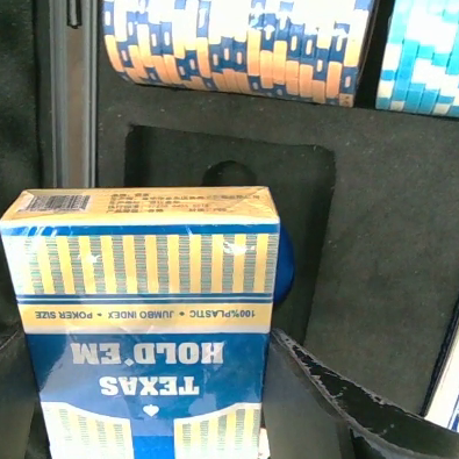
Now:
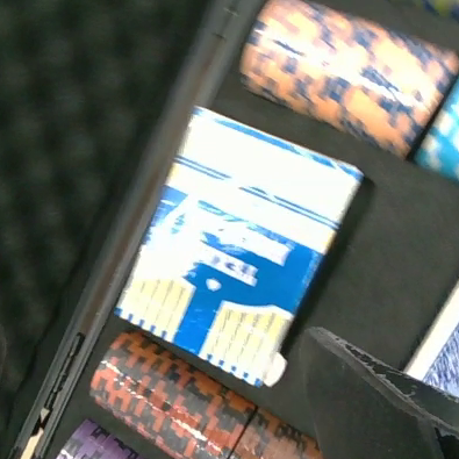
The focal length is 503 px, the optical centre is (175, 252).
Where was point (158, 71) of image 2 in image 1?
[29, 94]
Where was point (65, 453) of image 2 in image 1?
out of view
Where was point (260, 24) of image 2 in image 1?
[107, 4]
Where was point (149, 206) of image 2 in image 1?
hidden
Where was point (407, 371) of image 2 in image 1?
[444, 372]
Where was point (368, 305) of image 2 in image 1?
[372, 302]
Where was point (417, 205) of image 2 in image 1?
[395, 163]
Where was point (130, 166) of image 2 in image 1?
hidden
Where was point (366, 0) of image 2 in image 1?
out of view
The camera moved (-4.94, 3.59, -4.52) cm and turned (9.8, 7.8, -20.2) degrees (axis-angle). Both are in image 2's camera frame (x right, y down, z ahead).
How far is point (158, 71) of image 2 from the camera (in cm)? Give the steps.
In image 1: (29, 94)
Lens distortion: small
Corrected for the turn = (29, 94) rotated by (-9.8, -7.8, 20.2) degrees = (11, 127)
Parallax in x = 11 - 158 = -147 px
Pixels from centre = 11 - 175 = -164 px
Depth = (focal length · move right - pixels from centre · move ahead) / parallax = (503 · (-4.94) - (-164) · (-4.52)) / (-147) = (-2484.82 - 741.28) / (-147) = -3226.1 / (-147) = 21.9 cm
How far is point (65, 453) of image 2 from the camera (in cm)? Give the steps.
In image 1: out of view, so can't triangulate
Estimated depth ≈ 22.9 cm
